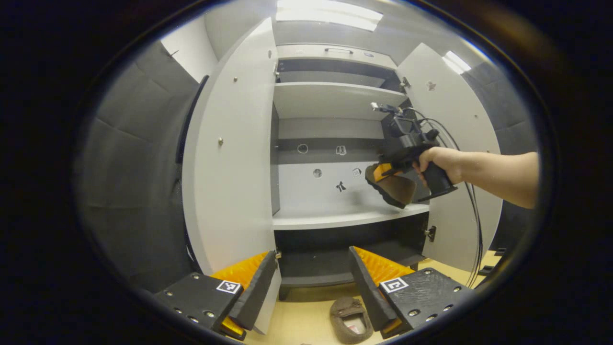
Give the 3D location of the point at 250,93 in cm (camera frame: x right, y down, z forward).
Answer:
(-9.7, -15.8, 21.6)

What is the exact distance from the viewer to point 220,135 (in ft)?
0.452

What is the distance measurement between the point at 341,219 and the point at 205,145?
13.44 inches

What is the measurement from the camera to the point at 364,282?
0.261 feet

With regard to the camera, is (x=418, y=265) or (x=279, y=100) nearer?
(x=418, y=265)

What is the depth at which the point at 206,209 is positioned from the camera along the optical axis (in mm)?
109

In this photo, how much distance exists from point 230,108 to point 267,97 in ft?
0.741

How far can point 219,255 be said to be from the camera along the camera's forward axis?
11.0 centimetres

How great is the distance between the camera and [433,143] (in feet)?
0.739

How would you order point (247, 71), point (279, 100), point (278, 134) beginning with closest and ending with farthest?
point (247, 71), point (279, 100), point (278, 134)

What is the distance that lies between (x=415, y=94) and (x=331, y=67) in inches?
14.01

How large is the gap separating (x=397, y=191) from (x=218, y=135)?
39.2 centimetres

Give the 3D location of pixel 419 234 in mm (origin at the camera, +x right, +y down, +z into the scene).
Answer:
(390, 237, 387)

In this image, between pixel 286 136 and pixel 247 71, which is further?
pixel 286 136

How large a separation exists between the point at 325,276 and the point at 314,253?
6.08 inches

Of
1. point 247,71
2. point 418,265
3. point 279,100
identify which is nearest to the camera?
point 247,71

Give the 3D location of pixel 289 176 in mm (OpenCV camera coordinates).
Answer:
(-78, 8, 644)

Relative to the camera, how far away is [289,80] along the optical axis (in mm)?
572

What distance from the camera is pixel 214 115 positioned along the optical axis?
121 millimetres

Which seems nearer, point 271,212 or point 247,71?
point 247,71

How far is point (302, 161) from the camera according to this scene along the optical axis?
0.649 meters

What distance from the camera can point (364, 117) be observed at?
0.647m

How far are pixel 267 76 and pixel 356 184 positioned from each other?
57.6 centimetres
